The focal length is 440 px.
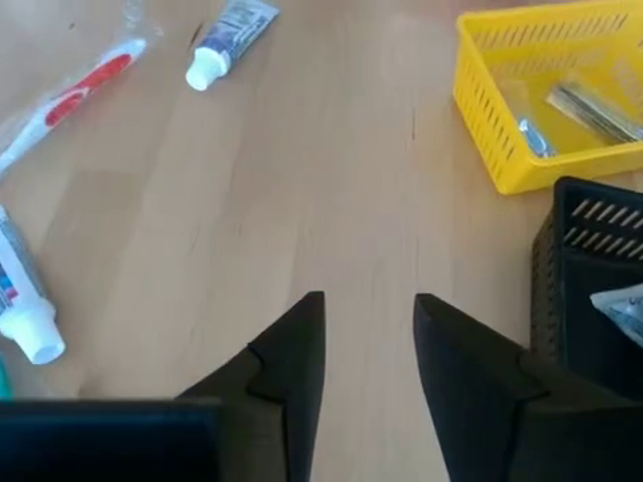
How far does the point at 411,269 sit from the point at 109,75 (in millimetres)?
236

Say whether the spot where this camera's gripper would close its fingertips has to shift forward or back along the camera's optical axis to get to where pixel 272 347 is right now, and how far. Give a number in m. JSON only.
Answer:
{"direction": "back", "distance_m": 0.034}

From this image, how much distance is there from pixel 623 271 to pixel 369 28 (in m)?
0.248

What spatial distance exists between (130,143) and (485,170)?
231mm

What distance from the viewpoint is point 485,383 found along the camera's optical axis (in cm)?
6.7

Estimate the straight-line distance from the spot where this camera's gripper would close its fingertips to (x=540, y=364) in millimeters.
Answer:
46

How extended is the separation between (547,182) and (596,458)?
0.250m

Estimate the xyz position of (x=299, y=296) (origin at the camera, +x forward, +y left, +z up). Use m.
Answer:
(0.243, 0.012, -0.031)

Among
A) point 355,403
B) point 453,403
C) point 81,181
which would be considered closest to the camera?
point 453,403

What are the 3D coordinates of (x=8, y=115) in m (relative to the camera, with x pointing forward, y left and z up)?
(0.280, 0.200, 0.080)

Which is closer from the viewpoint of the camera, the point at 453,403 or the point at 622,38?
the point at 453,403

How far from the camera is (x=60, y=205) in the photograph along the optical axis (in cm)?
25.6

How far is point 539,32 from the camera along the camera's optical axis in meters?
0.278

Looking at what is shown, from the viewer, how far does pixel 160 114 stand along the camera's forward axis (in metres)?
0.288

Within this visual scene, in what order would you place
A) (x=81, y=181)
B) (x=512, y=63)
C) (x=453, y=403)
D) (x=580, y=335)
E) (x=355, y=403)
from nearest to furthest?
(x=453, y=403), (x=355, y=403), (x=580, y=335), (x=81, y=181), (x=512, y=63)

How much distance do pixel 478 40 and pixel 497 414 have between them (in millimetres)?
269

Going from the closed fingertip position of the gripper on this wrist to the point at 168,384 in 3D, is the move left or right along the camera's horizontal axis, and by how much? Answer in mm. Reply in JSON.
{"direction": "left", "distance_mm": 90}

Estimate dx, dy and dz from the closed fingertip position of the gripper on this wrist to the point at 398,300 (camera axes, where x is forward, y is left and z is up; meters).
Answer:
(0.137, -0.030, -0.016)

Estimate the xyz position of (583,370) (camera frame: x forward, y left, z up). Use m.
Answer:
(0.233, -0.144, -0.071)

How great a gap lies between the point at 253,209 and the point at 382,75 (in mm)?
143

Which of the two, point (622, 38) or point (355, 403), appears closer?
point (355, 403)

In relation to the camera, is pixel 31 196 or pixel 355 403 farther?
pixel 31 196

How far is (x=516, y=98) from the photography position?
31.1cm

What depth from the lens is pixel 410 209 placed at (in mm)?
271

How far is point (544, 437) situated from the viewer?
52 mm

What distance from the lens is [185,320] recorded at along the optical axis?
0.233 m

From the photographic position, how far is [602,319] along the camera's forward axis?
0.246 m
